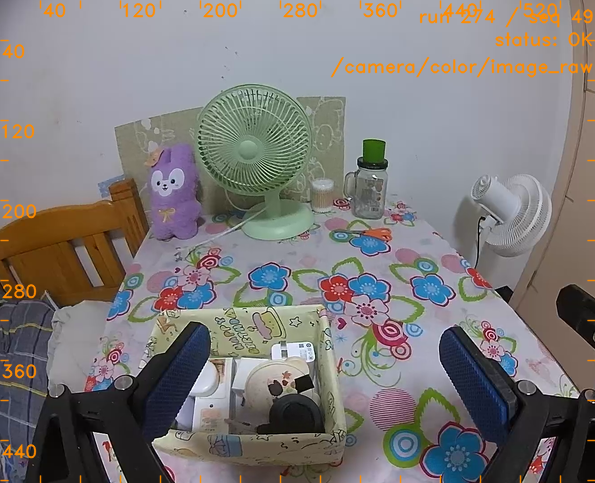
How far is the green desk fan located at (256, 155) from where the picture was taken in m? 0.456 m.
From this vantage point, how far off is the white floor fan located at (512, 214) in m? 0.655 m.
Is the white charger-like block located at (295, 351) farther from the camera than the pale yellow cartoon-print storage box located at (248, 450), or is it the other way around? The white charger-like block.
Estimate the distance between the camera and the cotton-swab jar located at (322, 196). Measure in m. 0.673 m.
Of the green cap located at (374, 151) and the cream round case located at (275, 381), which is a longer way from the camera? The green cap.
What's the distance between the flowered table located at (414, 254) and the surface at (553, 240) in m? 1.024 m.
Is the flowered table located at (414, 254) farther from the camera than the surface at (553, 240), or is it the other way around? The surface at (553, 240).
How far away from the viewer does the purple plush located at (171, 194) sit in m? 0.576 m.
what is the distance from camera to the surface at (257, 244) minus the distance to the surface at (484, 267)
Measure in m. -0.484 m.
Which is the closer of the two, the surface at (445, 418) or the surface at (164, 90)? The surface at (445, 418).
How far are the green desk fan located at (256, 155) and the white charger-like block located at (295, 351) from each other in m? 0.323 m.
